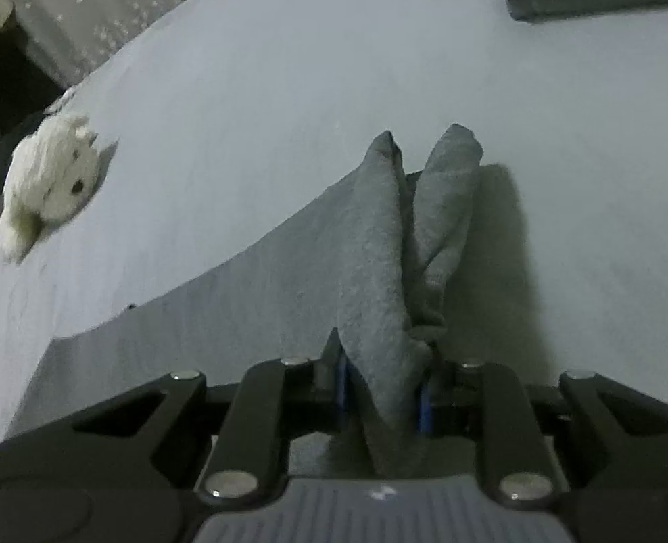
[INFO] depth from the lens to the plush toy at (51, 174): 57.1 centimetres
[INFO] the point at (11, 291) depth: 58.4 centimetres
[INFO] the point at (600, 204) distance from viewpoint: 20.0 centimetres
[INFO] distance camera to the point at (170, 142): 53.9 centimetres
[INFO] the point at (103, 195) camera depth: 57.4 centimetres
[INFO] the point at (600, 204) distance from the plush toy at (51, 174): 62.0 centimetres
